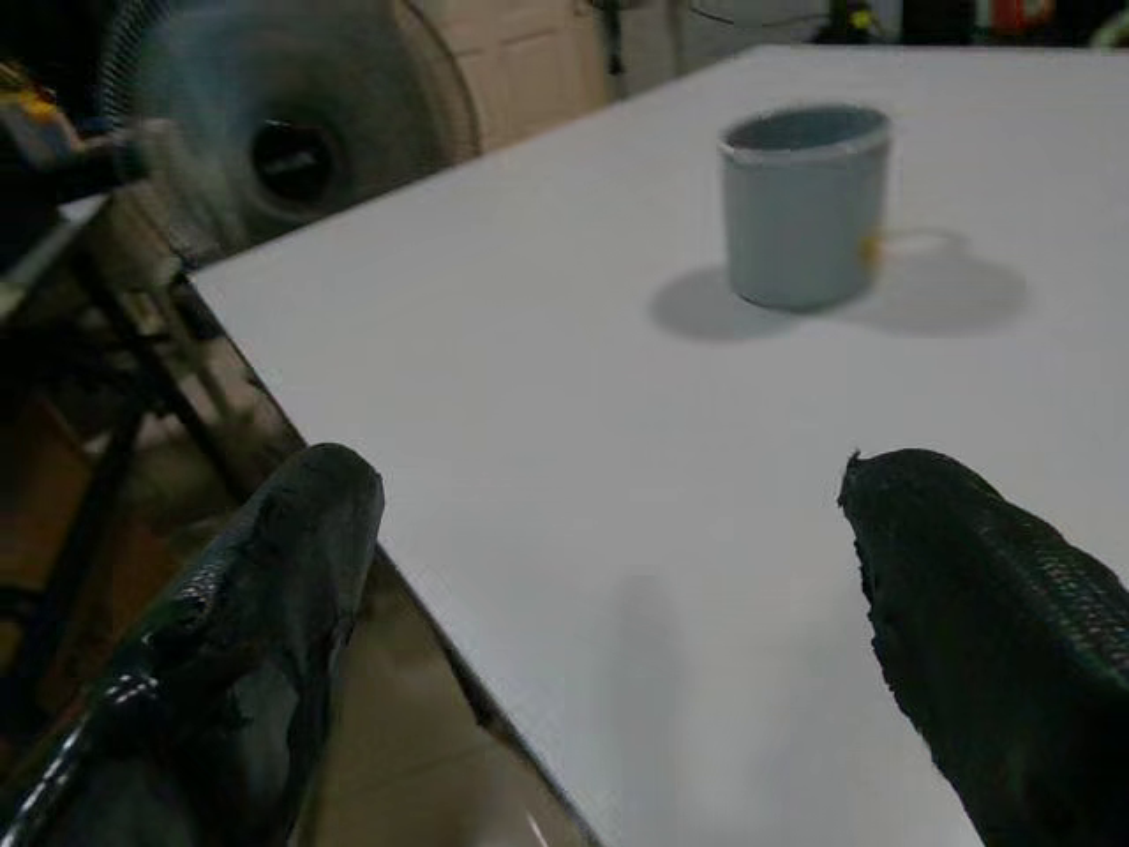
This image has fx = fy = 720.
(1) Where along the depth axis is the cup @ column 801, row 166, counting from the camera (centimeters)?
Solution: The depth is 31 centimeters.
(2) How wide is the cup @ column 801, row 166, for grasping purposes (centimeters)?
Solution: Around 7 centimeters across.
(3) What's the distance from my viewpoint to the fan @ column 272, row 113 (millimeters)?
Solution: 848 millimeters or so.
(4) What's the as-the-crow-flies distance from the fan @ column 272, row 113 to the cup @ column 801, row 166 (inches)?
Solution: My estimate is 29 inches.
